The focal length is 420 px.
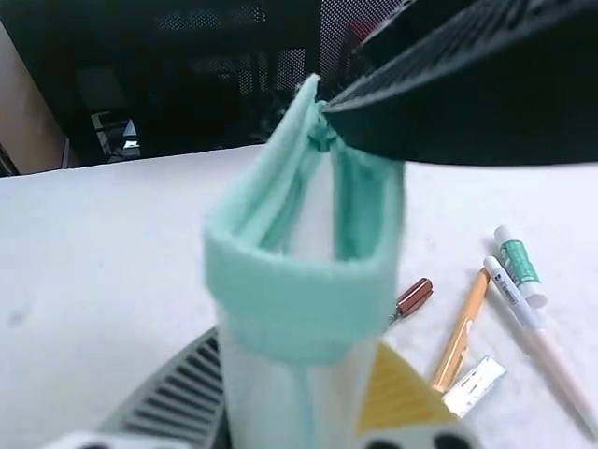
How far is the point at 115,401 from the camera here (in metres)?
0.273

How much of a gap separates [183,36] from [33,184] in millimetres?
259

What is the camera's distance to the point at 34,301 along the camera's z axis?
0.338 m

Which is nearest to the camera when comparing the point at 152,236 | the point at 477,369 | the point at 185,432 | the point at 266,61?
the point at 185,432

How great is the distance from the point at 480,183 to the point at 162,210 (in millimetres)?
320

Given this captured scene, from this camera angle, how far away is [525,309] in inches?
12.15

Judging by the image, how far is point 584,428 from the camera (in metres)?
0.250

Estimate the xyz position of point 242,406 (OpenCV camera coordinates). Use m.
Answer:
(-0.016, 0.050, 0.118)

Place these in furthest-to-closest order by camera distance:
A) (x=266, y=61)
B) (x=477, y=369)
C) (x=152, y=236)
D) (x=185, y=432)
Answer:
1. (x=266, y=61)
2. (x=152, y=236)
3. (x=477, y=369)
4. (x=185, y=432)

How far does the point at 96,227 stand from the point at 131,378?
173mm

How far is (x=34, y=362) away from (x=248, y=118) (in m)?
0.444

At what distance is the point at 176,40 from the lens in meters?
0.551

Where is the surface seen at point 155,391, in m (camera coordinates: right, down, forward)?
(-0.042, 0.048, 0.124)

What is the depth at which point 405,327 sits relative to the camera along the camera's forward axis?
1.004ft

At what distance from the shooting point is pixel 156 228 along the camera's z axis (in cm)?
39.6

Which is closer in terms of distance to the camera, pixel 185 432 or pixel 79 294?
pixel 185 432

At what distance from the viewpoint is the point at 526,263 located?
33.3 centimetres

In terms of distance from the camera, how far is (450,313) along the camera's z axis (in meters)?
0.314

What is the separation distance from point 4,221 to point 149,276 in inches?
7.19

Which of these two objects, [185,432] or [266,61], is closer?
[185,432]

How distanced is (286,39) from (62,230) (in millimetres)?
364

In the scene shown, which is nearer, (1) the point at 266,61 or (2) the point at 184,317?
(2) the point at 184,317

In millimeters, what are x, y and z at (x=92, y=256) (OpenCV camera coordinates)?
(-183, 26, 373)
